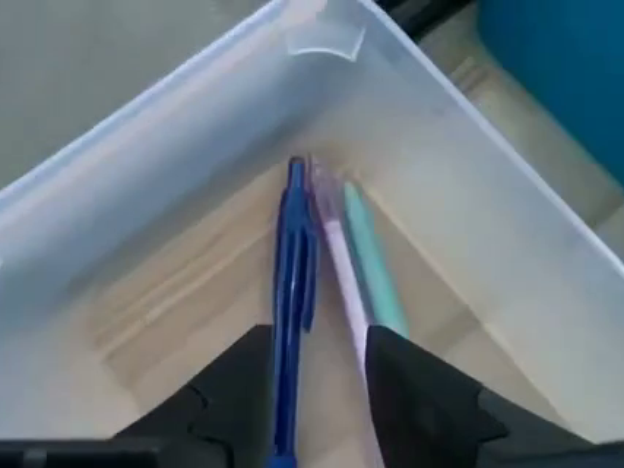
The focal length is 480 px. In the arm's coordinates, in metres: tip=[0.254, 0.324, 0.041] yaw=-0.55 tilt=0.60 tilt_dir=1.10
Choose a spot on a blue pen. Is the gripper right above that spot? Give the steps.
Blue pen: at (294, 278)
Going straight down, the gripper lands at: (323, 360)
Error right in the picture ≈ -0.009 m
Error up in the picture ≈ 0.026 m
Picture right, in the arm's axes = (cos(yaw), sin(yaw)) = (cos(-0.55), sin(-0.55)) = (0.853, -0.523)
Picture up, in the arm's axes = (-sin(yaw), cos(yaw)) = (0.523, 0.853)
Move = error right × picture right + error up × picture up = -0.009 × (0.853, -0.523) + 0.026 × (0.523, 0.853) = (0.006, 0.027) m
New position = tip + move = (0.254, 0.324) + (0.006, 0.027) = (0.260, 0.351) m
Length of the move = √(0.006² + 0.027²) = 0.028 m
Lined up (within 0.02 m)? 0.028 ≥ 0.02, so no
